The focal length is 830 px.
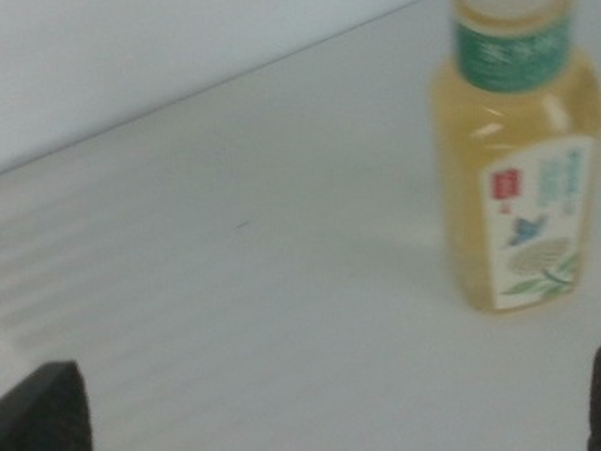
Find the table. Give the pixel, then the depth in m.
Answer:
(284,325), 0.435 m

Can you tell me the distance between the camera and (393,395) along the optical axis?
1.309 ft

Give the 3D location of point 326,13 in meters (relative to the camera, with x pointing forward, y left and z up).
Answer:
(0.540, -0.017, 0.140)

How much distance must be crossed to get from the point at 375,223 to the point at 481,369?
104 millimetres

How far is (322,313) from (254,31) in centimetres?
20.2

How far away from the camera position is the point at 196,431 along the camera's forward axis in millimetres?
412

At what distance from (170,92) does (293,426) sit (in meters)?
0.25

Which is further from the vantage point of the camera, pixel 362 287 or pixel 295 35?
pixel 295 35

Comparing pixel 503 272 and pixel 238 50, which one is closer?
pixel 503 272

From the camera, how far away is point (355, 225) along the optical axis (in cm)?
46.1

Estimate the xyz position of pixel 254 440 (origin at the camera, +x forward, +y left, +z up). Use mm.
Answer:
(402, 22, -103)

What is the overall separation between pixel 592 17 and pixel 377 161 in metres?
0.17

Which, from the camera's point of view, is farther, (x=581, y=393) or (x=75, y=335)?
(x=75, y=335)

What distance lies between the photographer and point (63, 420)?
10.9cm

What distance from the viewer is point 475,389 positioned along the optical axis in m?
0.39

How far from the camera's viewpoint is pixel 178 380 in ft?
1.42

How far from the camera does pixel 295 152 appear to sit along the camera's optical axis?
502 mm

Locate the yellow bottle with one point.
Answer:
(516,126)

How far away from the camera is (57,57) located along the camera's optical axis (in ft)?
1.64
